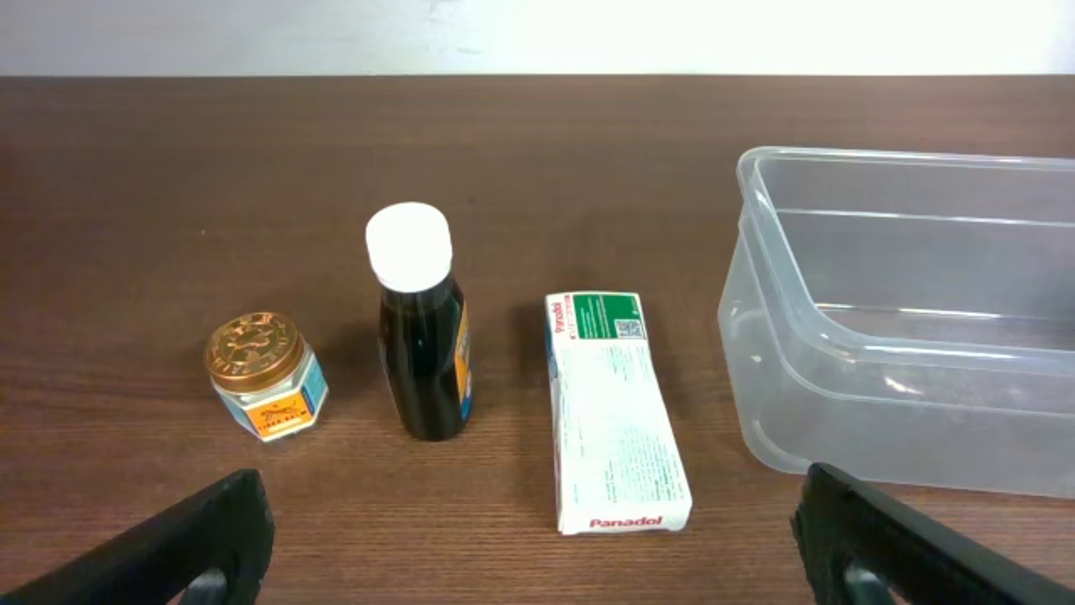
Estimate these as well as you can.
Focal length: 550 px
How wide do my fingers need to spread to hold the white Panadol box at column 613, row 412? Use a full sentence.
The physical width of the white Panadol box at column 613, row 412 comes out to 5.0 centimetres.
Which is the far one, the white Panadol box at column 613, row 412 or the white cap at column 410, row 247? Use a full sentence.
In this photo, of the white Panadol box at column 613, row 412 and the white cap at column 410, row 247, the more distant one is the white Panadol box.
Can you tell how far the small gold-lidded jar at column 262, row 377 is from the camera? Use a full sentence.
The small gold-lidded jar at column 262, row 377 is at a depth of 22.8 centimetres.
